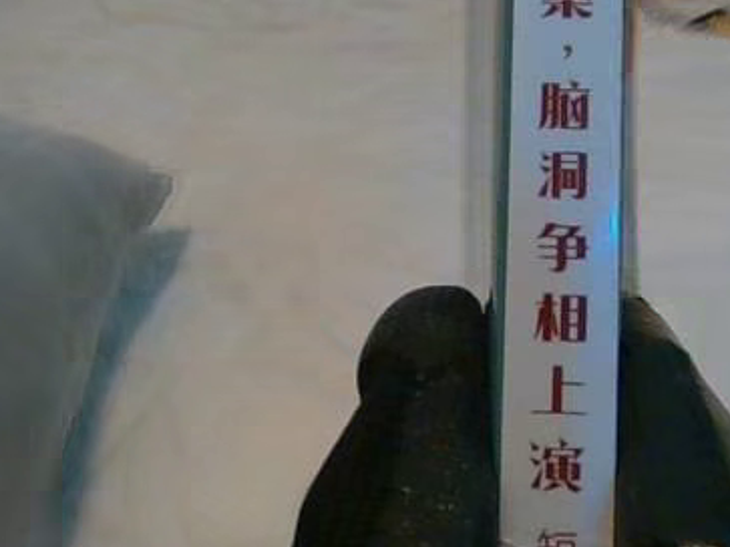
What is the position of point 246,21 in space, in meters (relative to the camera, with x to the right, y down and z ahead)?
(-0.121, -0.263, 0.875)

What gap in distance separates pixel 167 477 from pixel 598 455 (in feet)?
1.143

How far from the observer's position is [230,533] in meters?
0.360

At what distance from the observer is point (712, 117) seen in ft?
1.869

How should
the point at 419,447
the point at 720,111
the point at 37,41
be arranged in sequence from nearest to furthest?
the point at 419,447
the point at 720,111
the point at 37,41

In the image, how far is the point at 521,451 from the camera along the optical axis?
6.7cm

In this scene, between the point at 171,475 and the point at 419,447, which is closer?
the point at 419,447

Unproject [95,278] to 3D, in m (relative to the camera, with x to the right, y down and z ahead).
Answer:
(-0.136, 0.003, 0.437)

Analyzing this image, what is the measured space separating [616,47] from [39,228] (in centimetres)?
37.4

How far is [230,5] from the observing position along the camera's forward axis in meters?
0.916

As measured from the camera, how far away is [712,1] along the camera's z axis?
677 mm

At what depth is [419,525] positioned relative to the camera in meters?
0.060

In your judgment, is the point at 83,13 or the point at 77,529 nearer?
the point at 77,529

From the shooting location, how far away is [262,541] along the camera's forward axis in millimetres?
355

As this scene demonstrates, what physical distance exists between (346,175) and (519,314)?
1.720ft

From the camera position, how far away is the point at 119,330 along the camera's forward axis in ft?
1.570

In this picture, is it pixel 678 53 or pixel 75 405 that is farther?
pixel 678 53

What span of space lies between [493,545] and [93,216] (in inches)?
16.24

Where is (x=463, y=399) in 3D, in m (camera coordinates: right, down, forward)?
(0.009, 0.011, 0.073)

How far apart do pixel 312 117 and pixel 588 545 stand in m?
0.626

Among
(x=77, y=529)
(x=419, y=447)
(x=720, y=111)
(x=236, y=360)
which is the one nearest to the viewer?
(x=419, y=447)

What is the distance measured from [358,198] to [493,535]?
1.648 ft

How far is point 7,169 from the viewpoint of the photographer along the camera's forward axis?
16.08 inches
